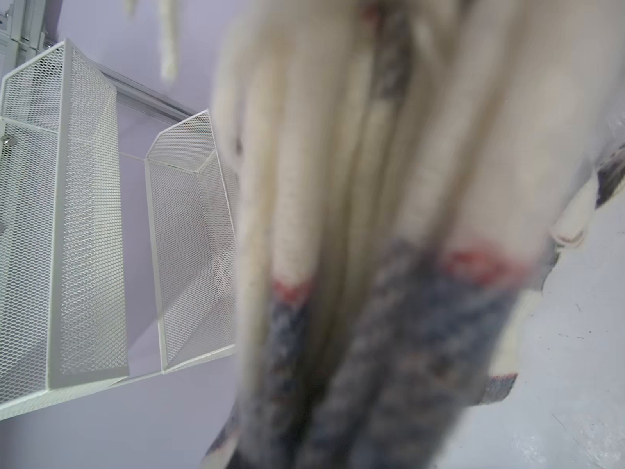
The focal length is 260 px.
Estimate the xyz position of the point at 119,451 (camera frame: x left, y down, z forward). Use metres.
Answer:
(0.218, 0.229, 0.282)

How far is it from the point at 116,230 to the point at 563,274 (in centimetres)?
45.4

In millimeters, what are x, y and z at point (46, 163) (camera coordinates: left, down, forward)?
(323, -81, 293)

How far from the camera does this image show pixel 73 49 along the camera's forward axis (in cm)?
25.9

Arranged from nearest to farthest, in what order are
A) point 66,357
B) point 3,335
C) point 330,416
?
point 330,416 < point 66,357 < point 3,335

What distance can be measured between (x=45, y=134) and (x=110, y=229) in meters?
0.187

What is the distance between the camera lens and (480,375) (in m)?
0.065

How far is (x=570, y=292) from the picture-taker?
0.283 metres

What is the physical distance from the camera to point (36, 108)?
286 mm

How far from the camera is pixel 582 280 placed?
279 mm

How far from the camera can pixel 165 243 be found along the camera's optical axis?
0.381 m

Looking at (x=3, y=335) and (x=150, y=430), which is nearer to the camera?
(x=3, y=335)

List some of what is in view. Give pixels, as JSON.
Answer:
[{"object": "mesh rack", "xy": [92, 244]}, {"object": "scarf", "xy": [367, 203]}]

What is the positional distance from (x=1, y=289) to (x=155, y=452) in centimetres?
23.5

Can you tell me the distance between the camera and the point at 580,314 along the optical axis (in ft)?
0.911

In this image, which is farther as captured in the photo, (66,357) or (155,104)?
(155,104)

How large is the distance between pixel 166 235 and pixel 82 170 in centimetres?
17.1

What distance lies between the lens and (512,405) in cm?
30.2
